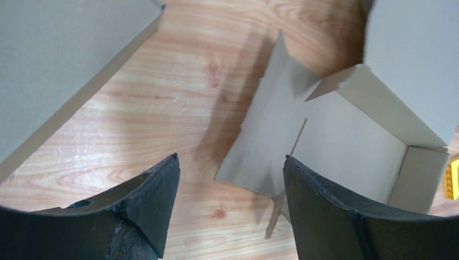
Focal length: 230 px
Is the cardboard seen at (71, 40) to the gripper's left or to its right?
left
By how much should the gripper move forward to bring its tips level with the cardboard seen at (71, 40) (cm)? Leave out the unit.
6.5
